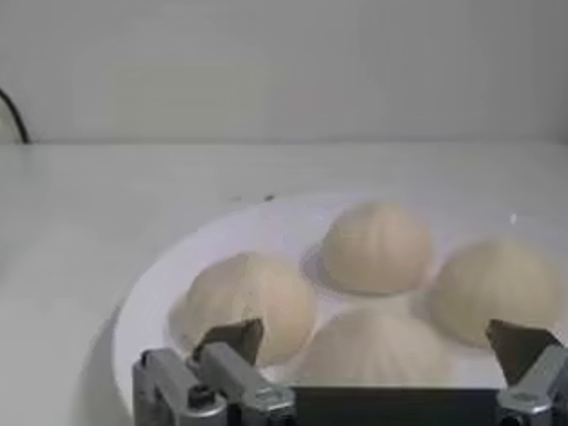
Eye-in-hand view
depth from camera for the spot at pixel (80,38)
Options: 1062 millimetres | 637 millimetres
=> 637 millimetres
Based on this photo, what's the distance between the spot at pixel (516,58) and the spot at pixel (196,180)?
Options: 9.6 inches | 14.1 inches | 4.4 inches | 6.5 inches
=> 14.1 inches
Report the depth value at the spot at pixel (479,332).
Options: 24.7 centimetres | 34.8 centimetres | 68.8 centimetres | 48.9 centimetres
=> 34.8 centimetres
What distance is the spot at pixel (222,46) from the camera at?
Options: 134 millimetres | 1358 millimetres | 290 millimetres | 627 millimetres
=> 627 millimetres
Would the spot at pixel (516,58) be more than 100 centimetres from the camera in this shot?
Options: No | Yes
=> No
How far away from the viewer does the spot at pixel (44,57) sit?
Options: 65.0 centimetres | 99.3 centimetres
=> 65.0 centimetres
